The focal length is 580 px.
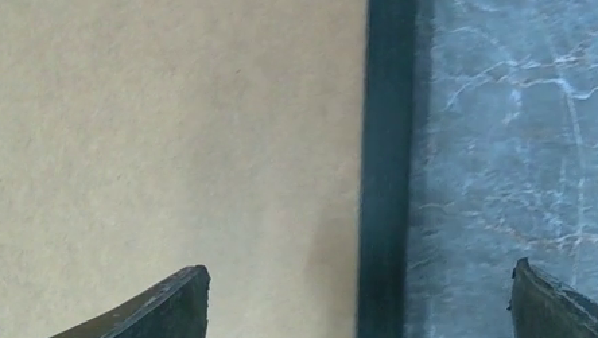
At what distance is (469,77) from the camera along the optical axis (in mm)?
200

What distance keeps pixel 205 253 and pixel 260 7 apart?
0.296 feet

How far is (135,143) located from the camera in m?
0.22

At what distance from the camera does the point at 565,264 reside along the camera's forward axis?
19.0 centimetres

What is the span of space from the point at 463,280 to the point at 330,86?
0.08 m

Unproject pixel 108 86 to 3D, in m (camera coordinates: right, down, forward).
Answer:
(-0.069, -0.030, 0.226)

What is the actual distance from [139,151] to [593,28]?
0.17 metres

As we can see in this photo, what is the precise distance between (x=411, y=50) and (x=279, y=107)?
5.0 cm

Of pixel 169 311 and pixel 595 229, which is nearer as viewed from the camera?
pixel 169 311

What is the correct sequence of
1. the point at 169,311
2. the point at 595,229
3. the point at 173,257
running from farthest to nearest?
the point at 173,257, the point at 595,229, the point at 169,311

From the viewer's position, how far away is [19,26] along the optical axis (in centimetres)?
23.7

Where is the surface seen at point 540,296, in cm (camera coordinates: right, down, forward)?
(5.1, 2.7, 11.6)

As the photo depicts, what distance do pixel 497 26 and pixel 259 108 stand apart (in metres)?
0.09

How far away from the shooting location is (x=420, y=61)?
20.5cm

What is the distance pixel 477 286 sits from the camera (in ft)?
0.64

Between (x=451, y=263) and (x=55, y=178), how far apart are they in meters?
0.15

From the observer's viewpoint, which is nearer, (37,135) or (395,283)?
(395,283)

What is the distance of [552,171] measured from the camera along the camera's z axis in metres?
0.19

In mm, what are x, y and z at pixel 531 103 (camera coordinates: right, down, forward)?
(80, -23, 195)

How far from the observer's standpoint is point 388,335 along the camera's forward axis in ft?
0.64

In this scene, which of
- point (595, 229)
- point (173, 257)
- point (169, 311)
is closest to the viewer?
point (169, 311)

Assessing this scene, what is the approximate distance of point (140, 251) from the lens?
21.7 cm
